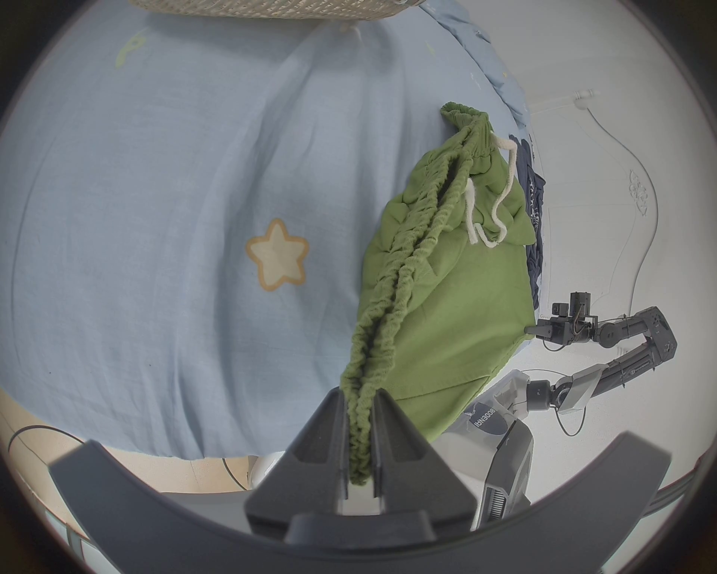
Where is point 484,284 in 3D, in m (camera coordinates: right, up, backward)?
(0.139, 0.004, -0.191)

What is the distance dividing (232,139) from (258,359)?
0.124 metres

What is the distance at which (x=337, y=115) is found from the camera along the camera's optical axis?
113 millimetres

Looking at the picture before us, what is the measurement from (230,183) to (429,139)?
0.657ft

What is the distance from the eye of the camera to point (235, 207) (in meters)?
0.085

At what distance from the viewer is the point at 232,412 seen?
0.281 ft

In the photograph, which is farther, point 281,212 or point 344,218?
point 344,218

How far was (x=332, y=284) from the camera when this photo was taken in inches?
4.80

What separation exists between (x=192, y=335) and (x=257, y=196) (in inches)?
3.12

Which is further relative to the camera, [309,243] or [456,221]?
[456,221]

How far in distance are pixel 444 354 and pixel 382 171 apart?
0.167 m

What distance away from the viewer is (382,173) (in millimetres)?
139

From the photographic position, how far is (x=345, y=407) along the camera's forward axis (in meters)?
0.070

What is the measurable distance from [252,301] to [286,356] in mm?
38

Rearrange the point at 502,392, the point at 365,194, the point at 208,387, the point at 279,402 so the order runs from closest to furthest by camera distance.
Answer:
the point at 208,387
the point at 279,402
the point at 365,194
the point at 502,392

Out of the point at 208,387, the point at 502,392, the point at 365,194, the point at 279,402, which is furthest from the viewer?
the point at 502,392

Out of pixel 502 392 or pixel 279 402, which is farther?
pixel 502 392

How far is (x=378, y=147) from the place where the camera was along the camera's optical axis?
0.446 feet

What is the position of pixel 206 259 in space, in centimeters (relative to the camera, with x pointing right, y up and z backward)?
(-7.3, 1.3, -7.9)

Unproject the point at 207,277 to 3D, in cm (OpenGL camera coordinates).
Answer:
(-7.3, 0.5, -7.9)

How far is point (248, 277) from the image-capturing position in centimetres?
9.3

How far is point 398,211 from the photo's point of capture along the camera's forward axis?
0.416 feet

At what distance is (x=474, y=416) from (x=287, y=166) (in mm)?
356
